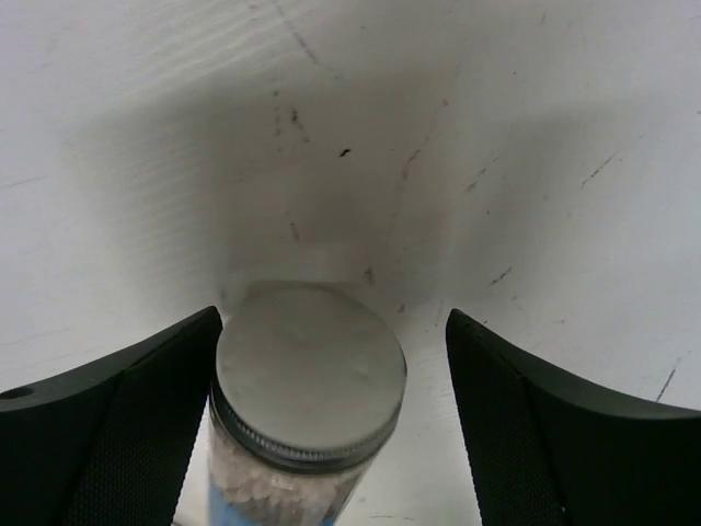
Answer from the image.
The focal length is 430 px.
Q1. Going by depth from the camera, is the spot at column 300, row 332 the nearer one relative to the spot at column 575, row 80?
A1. no

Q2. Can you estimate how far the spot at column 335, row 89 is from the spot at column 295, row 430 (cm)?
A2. 8.5 centimetres

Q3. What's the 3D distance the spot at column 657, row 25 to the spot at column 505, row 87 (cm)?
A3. 3.4 centimetres

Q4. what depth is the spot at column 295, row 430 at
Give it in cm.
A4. 10.9 centimetres

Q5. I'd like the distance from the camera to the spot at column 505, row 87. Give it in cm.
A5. 10.4 centimetres

